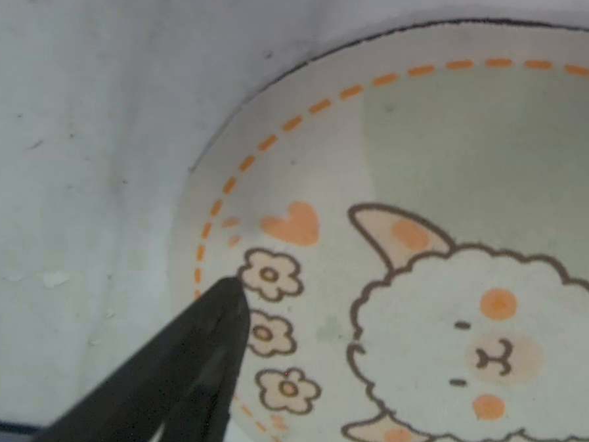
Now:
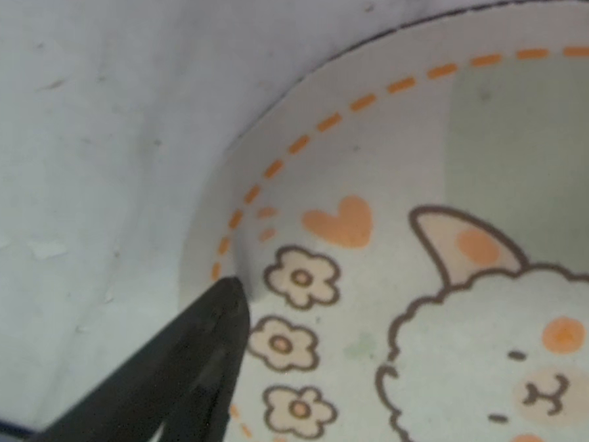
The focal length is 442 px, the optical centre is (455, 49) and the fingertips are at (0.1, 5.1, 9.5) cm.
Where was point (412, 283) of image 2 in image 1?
[361, 270]
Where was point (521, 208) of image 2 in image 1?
[439, 198]
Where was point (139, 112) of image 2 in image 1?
[105, 159]
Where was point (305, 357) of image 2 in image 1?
[284, 342]
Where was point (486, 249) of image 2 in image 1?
[417, 235]
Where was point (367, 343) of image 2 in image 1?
[334, 325]
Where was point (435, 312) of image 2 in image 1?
[385, 293]
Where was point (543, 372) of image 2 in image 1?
[488, 337]
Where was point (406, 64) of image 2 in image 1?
[320, 89]
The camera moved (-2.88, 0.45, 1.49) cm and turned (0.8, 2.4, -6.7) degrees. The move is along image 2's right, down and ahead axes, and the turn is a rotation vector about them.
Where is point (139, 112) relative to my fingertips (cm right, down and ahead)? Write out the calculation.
In image 1: (105, 159)
Lens distortion: small
Corrected for the turn = (105, 159) rotated by (-0.8, -2.4, 6.7) degrees = (61, 125)
Shift in x = 61 - 139 = -78 px
Pixels from centre = 61 - 455 = -394 px
Depth = (focal length * move right - pixels from centre * move ahead) / shift = (442 * (-2.88) - (-394) * 1.49) / (-78) = (-1272.96 - (-587.06)) / (-78) = -685.9 / (-78) = 8.8 cm
Right of the camera = (x - centre x) * depth / focal length = (139 - 455) * 8.8 / 442 = -6.3 cm
Down from the camera = (y - centre y) * depth / focal length = (112 - 49) * 8.8 / 442 = 1.3 cm
Offset = (right, down, depth) - fingertips = (-6.3, 1.3, 8.8) - (0.1, 5.1, 9.5) = (-6.4, -3.8, -0.7) cm
Between the fingers? no
